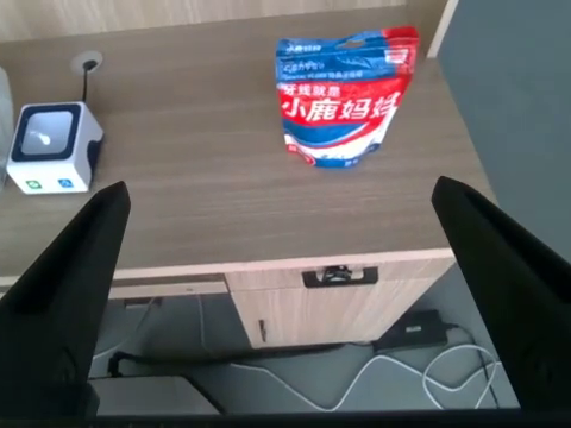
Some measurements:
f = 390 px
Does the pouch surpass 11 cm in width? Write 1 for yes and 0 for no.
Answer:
1
